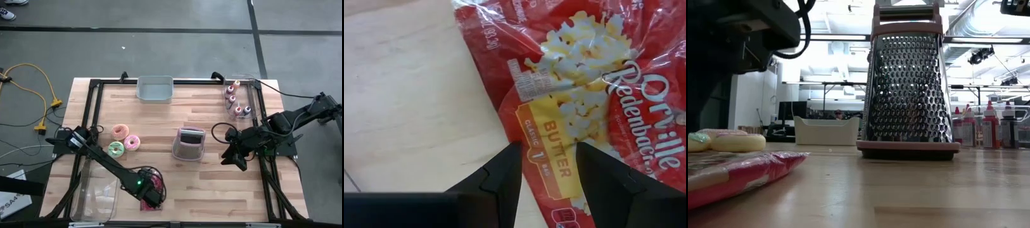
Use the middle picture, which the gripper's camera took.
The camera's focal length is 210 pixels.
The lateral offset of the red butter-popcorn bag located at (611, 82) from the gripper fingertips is 2.6 cm right.
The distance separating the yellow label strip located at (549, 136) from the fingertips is 1.2 cm.
